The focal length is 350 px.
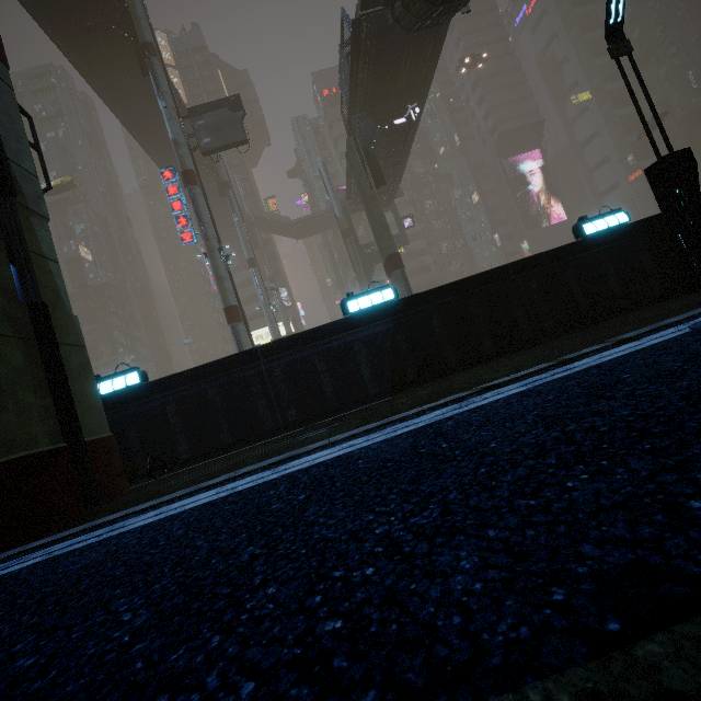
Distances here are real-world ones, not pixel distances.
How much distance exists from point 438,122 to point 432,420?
3091 inches

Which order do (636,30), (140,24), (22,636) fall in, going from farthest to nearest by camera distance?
(636,30), (140,24), (22,636)

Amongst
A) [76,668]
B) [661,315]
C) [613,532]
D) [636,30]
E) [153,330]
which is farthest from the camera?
[636,30]

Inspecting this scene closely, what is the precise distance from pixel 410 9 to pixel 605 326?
16594 mm

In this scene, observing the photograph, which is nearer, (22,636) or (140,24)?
(22,636)

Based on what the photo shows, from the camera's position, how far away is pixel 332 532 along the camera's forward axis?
1674mm

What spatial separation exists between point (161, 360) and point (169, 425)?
69.4m

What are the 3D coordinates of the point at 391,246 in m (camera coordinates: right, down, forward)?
(2.54, -6.39, 21.64)

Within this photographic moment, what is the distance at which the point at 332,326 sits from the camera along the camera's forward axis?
783cm

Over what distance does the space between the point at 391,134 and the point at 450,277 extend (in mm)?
43758

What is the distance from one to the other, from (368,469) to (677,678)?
2.02 metres

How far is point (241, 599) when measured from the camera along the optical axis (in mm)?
1349

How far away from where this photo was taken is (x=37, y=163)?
65.1 meters

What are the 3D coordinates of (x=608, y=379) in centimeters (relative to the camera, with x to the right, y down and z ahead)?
(205, 23, 278)

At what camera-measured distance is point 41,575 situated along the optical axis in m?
2.71

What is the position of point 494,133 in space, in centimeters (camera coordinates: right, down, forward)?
(2588, -3906, 6297)

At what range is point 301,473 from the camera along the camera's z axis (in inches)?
124

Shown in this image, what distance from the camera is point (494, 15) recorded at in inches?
2514

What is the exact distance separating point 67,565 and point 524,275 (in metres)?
8.71

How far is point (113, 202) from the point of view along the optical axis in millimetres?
71062

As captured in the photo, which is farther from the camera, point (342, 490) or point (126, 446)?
point (126, 446)

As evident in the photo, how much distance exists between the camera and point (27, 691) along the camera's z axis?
122 cm

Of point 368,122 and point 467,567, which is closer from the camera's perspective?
point 467,567
